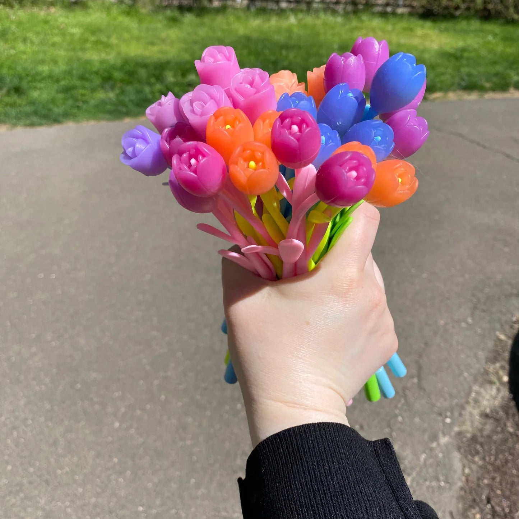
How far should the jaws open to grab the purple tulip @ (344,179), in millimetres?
32 millimetres
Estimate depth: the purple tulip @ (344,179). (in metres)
0.334 metres
